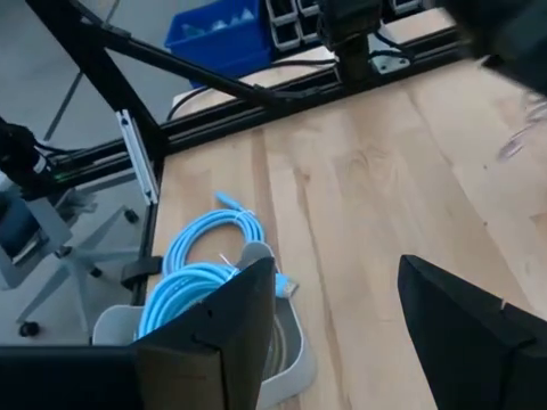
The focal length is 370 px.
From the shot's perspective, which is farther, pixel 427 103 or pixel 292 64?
pixel 292 64

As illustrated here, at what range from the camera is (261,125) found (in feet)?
2.088

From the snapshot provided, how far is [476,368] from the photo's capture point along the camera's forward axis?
0.209 feet

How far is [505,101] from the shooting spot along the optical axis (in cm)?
49.0

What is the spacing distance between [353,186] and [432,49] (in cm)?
30.4

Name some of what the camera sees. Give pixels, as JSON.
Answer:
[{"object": "pale tray", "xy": [292, 342]}]

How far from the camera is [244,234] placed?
1.620 feet

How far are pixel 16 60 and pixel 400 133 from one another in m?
4.705

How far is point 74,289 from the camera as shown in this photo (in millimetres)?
1581

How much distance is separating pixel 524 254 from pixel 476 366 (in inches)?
14.43

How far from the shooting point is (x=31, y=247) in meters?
1.216

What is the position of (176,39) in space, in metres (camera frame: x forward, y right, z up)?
(2.271, -0.585, 1.004)

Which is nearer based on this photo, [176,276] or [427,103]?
[176,276]

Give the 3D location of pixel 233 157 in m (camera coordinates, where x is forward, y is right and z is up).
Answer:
(0.607, -0.065, 0.077)

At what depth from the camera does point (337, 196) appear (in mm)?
485

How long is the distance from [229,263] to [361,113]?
1.013 feet

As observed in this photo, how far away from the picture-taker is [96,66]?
1.767 feet

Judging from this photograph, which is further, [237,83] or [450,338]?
[237,83]
